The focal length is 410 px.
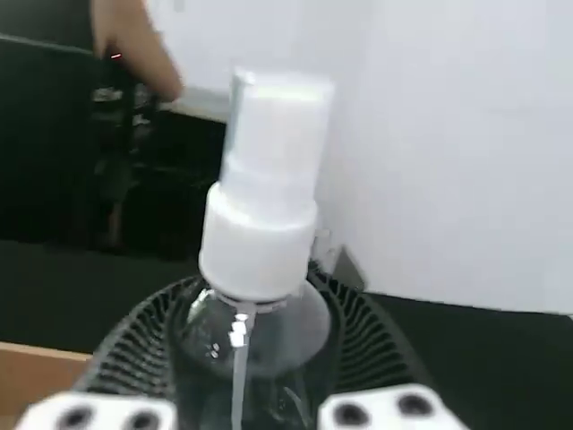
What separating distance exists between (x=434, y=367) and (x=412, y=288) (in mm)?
543

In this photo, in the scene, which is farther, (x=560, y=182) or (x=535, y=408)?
(x=560, y=182)

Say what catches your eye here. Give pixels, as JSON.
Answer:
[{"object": "capped bottle", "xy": [260, 268]}]

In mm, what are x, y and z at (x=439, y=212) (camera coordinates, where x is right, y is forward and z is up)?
(320, 824, -2)

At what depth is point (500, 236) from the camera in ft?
2.240

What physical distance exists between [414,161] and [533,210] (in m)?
0.302

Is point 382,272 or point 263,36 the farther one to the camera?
point 263,36

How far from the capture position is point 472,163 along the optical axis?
0.745 metres

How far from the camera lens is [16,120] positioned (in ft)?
2.119

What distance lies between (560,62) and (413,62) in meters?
0.344

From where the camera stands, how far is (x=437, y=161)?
2.718 ft

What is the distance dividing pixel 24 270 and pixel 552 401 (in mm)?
497

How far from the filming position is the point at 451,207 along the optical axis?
0.791m

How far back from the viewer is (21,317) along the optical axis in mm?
320

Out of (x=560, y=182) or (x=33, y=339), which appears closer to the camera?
(x=33, y=339)

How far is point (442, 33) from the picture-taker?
819 mm

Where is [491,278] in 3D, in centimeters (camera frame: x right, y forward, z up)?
(35.8, 69.3, -11.3)

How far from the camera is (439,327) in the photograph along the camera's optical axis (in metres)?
0.435
